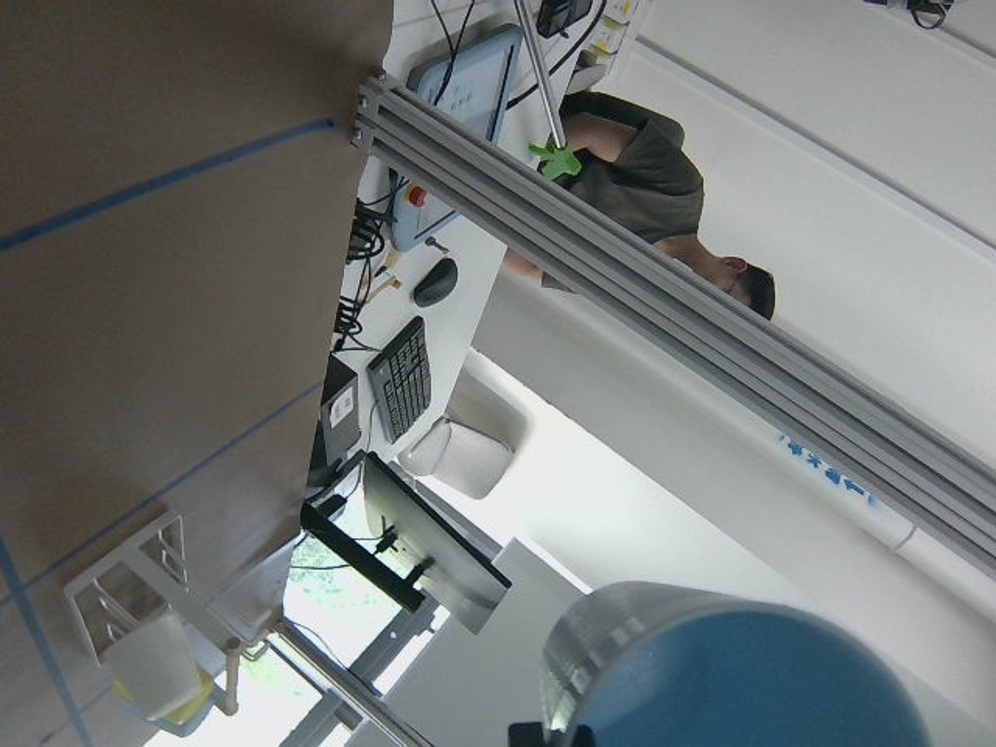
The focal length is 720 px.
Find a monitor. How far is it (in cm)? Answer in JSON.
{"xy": [455, 571], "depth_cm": 122.8}
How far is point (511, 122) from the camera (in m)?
1.17
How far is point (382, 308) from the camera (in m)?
1.21
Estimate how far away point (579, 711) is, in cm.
17.6
